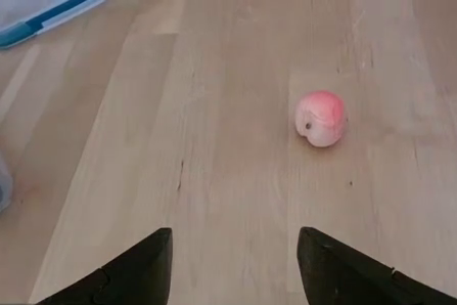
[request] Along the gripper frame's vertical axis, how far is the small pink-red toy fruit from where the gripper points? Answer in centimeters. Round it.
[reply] up 3 cm
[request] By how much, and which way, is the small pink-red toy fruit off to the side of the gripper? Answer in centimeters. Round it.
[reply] right 5 cm
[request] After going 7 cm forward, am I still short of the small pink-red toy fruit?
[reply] yes
